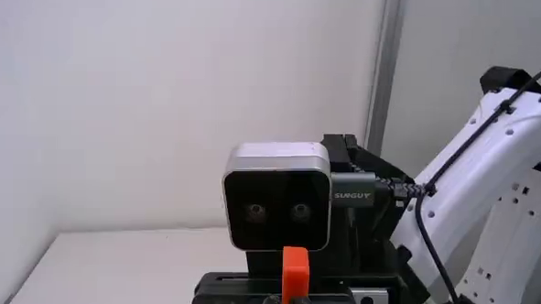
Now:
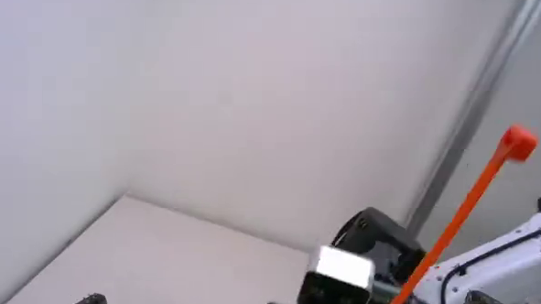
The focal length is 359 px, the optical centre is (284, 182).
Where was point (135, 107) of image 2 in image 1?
[28, 136]
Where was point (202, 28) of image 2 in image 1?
[68, 21]
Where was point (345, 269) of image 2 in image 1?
moved
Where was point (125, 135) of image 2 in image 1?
[30, 170]
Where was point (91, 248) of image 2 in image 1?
out of view
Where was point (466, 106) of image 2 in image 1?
[380, 19]
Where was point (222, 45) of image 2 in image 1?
[99, 34]
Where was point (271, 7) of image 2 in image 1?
out of view
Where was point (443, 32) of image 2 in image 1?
out of view
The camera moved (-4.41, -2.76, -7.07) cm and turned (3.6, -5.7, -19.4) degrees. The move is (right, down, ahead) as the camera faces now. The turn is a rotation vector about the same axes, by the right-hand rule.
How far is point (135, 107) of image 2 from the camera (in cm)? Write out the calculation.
Match in image 1: (28, 136)
Lens distortion: small
Without the rotation = (28, 136) rotated by (-3.6, 5.7, 19.4) degrees = (104, 90)
Disparity in x = 104 - 135 = -31 px
Pixels from centre = 104 - 284 = -180 px
Depth = (focal length · move right - pixels from centre · move ahead) / disparity = (359 · (-4.41) - (-180) · (-7.07)) / (-31) = (-1583.19 - 1272.6) / (-31) = -2855.79 / (-31) = 92.1 cm
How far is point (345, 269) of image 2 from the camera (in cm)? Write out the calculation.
Match in image 1: it moved, so can't triangulate
Depth ≈ 22.4 cm
